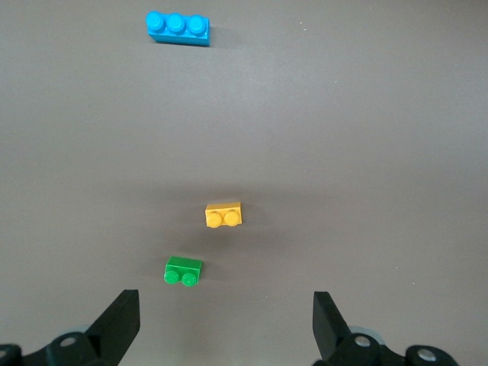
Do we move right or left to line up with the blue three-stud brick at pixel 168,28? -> left
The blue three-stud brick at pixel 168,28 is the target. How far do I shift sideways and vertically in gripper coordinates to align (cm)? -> left 11.0 cm, then up 28.0 cm
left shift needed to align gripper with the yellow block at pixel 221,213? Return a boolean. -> true
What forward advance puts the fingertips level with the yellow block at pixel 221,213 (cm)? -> approx. 34.8 cm
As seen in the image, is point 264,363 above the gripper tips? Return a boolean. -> false
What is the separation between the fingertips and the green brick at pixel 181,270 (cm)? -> approx. 39.3 cm
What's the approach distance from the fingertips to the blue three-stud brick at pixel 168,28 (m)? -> approx. 0.316 m
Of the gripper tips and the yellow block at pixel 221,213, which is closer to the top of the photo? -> the yellow block at pixel 221,213
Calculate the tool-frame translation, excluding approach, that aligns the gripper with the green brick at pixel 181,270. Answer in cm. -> left 10.7 cm, then down 12.1 cm
